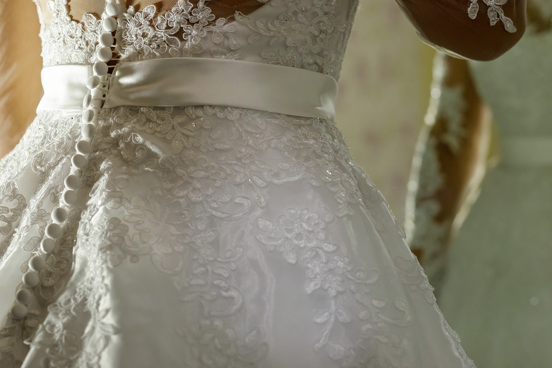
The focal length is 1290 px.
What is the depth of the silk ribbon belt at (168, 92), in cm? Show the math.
Edge pixels: (41, 80), (337, 90)
Physical size ~ 25.4 cm
Apparent size = sqrt((337 - 41)**2 + (90 - 80)**2) = 296 px
Depth = focal length * physical size / apparent size = 1290 * 25.4 / 296 = 110.7 cm
